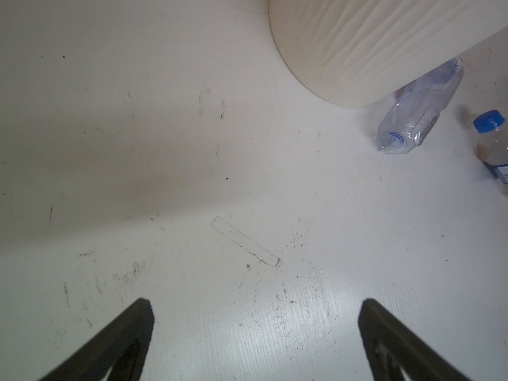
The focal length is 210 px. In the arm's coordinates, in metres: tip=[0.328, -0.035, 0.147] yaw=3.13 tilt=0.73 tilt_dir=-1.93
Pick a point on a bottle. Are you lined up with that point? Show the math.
Bottle: at (406, 124)
Spot straight below the gripper: (219, 270)
Offset right in the image ≈ 0.214 m
Offset up in the image ≈ 0.154 m
Image right, in the arm's axes = (cos(yaw), sin(yaw)) = (cos(3.13), sin(3.13)) = (-1.000, 0.012)
Image up, in the arm's axes = (-sin(yaw), cos(yaw)) = (-0.012, -1.000)
Move = offset right × image right + offset up × image up = 0.214 × (-1.000, 0.012) + 0.154 × (-0.012, -1.000) = (-0.216, -0.151) m
New position = tip + move = (0.328, -0.035) + (-0.216, -0.151) = (0.112, -0.186) m
Length of the move = √((-0.216)² + (-0.151)²) = 0.264 m
Lined up (within 0.02 m)? 0.264 ≥ 0.02, so no
